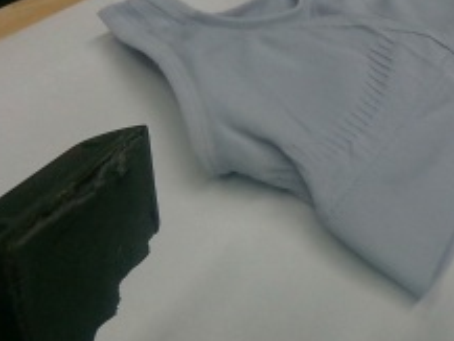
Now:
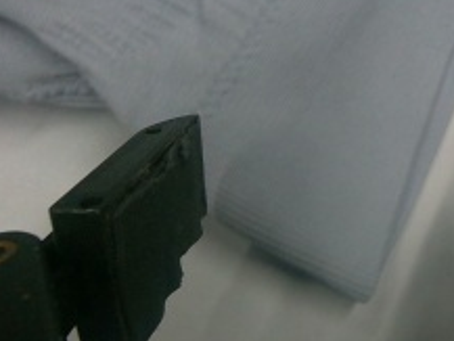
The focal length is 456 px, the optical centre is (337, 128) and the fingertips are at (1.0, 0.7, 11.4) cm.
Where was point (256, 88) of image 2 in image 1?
[374, 186]
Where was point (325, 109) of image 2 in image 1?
[407, 202]
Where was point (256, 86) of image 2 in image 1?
[374, 185]
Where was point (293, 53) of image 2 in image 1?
[393, 173]
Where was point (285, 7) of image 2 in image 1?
[391, 151]
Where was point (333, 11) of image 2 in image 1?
[414, 157]
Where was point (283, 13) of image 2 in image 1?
[390, 154]
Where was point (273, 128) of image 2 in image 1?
[380, 206]
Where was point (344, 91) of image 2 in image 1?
[417, 195]
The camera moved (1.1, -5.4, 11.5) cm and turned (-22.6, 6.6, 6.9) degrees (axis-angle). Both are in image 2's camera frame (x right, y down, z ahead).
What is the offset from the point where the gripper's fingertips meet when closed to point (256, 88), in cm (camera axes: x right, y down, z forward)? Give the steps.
Same point in image 1: (374, 186)
Lens distortion: small
Without the rotation = (374, 186) rotated by (22.6, -6.6, -6.9) degrees = (317, 1)
Disparity in y = 1 - 88 = -87 px
Pixels from centre = 1 - 128 = -127 px
Depth = (focal length * move down - pixels from centre * move ahead) / disparity = (456 * (-5.4) - (-127) * 11.5) / (-87) = (-2462.4 - (-1460.5)) / (-87) = -1001.9 / (-87) = 11.5 cm
Right of the camera = (x - centre x) * depth / focal length = (256 - 337) * 11.5 / 456 = -2.0 cm
Down from the camera = (y - centre y) * depth / focal length = (88 - 128) * 11.5 / 456 = -1.0 cm
Offset = (right, down, depth) - fingertips = (-2.0, -1.0, 11.5) - (1.0, 0.7, 11.4) = (-3.0, -1.7, 0.1) cm
Would the fingertips close on that exact spot? maybe
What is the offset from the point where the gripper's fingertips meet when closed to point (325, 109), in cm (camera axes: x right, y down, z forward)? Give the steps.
Same point in image 1: (407, 202)
Lens distortion: small
Without the rotation = (407, 202) rotated by (22.6, -6.6, -6.9) degrees = (352, 14)
Disparity in y = 14 - 109 = -95 px
Pixels from centre = 14 - 128 = -114 px
Depth = (focal length * move down - pixels from centre * move ahead) / disparity = (456 * (-5.4) - (-114) * 11.5) / (-95) = (-2462.4 - (-1311)) / (-95) = -1151.4 / (-95) = 12.1 cm
Right of the camera = (x - centre x) * depth / focal length = (325 - 337) * 12.1 / 456 = -0.3 cm
Down from the camera = (y - centre y) * depth / focal length = (109 - 128) * 12.1 / 456 = -0.5 cm
Offset = (right, down, depth) - fingertips = (-0.3, -0.5, 12.1) - (1.0, 0.7, 11.4) = (-1.3, -1.2, 0.7) cm
Would the fingertips close on that exact spot? maybe
